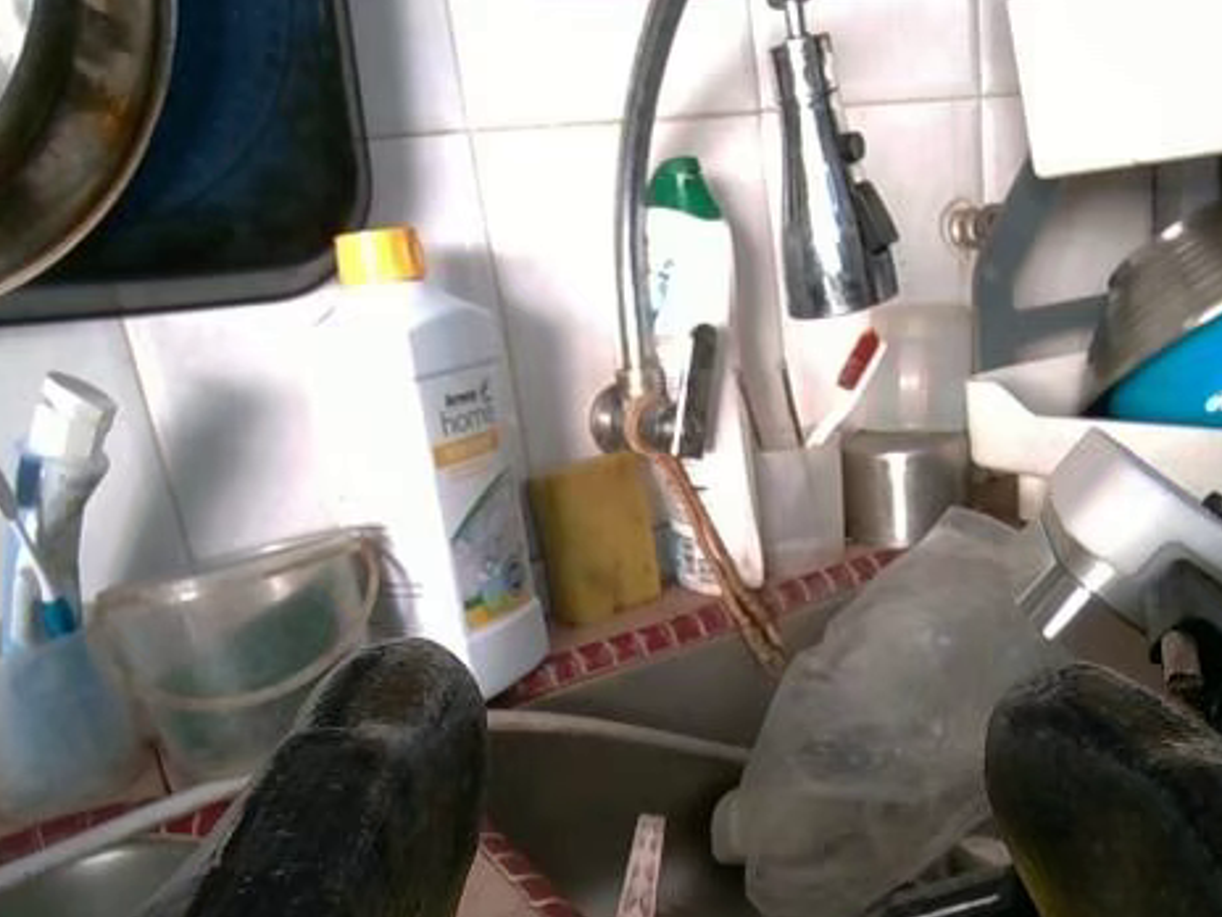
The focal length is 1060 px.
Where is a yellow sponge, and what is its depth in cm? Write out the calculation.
Position in the image: (588, 504)
Opposite edges: (582, 462), (612, 615)
Size in pixels = √((612 - 582)² + (615 - 462)²) = 156 px
True size ≈ 9.0 cm
Distance = focal length × true size / size in pixels = 1060 × 9.0 / 156 = 61.2 cm
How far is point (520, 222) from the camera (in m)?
0.587
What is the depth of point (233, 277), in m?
0.489
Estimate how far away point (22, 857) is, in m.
0.445
